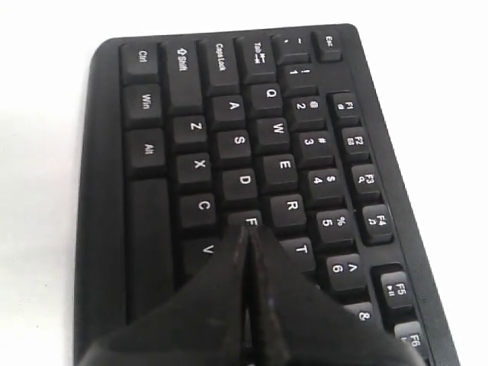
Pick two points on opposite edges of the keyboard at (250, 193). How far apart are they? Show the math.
True size ≈ 14.5 cm
Opposite edges: (79, 191), (406, 195)
Size in the image = √((406 − 79)² + (195 − 191)²) = 327 px
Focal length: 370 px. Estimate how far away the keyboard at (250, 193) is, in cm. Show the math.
Depth = focal length × true size / size in the image = 370 × 14.5 / 327 = 16.4 cm
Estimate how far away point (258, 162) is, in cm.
16.9
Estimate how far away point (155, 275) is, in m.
0.147
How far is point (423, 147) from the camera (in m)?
0.205
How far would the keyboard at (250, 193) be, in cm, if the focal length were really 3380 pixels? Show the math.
Depth = focal length × true size / size in the image = 3380 × 14.5 / 327 = 149.9 cm
